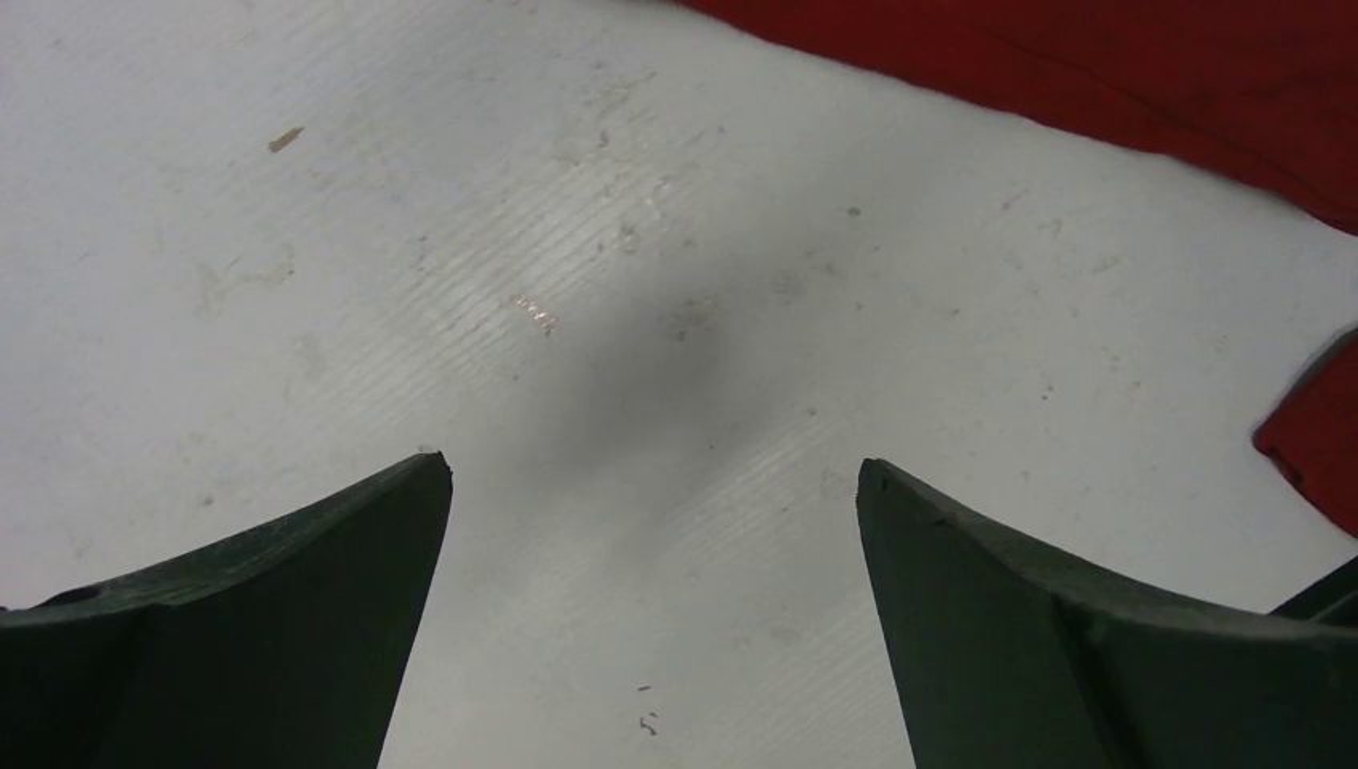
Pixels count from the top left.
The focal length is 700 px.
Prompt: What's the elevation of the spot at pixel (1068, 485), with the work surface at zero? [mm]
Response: Its height is 0 mm.

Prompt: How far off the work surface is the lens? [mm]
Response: The camera is at 228 mm.

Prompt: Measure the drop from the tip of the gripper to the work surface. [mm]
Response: I'd estimate 83 mm.

